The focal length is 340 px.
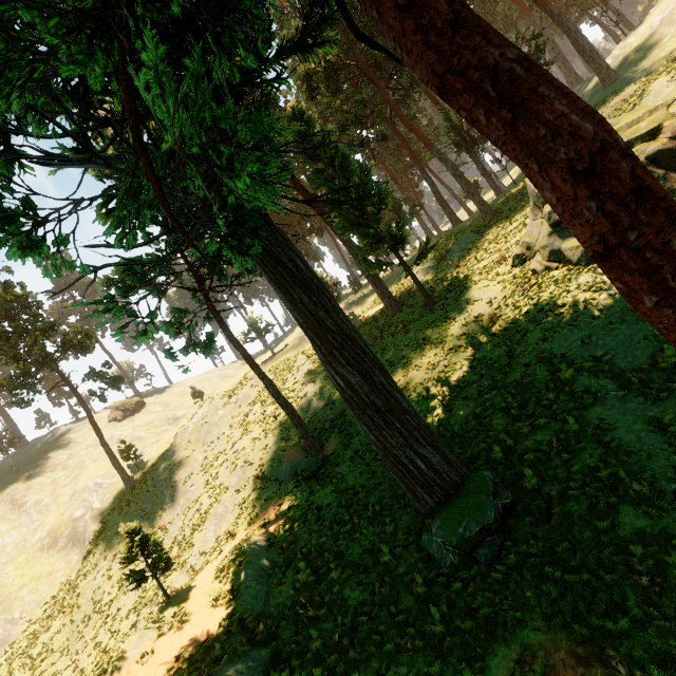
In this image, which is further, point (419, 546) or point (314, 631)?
point (419, 546)

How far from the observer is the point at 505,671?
682 centimetres

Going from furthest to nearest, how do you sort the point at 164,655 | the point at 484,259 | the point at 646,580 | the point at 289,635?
the point at 484,259 > the point at 164,655 > the point at 289,635 > the point at 646,580

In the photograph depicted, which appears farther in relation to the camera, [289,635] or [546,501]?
[289,635]

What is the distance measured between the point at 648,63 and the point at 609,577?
127ft

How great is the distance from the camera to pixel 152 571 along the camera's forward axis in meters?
14.0

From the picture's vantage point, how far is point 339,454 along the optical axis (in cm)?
1733

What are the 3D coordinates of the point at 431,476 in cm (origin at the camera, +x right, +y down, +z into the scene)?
(278, 413, 1004)

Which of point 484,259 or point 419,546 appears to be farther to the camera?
point 484,259

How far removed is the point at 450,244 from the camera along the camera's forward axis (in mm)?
30797

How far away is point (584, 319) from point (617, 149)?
511 inches

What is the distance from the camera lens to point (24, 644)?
915 inches

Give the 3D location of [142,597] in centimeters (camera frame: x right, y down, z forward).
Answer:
(-1229, 1627, 2120)

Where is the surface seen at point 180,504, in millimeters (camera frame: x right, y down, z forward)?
(-12453, 13120, 26656)

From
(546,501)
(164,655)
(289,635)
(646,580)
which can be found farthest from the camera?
(164,655)

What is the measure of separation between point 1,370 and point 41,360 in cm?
5553

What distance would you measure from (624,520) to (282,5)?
191 feet

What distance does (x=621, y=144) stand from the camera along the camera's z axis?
7.36 feet

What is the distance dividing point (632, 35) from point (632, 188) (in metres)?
49.7

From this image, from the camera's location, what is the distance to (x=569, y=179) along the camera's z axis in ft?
7.73

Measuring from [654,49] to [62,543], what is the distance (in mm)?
66136

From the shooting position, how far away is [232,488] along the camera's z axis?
2227cm

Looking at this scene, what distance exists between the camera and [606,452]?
9086 millimetres
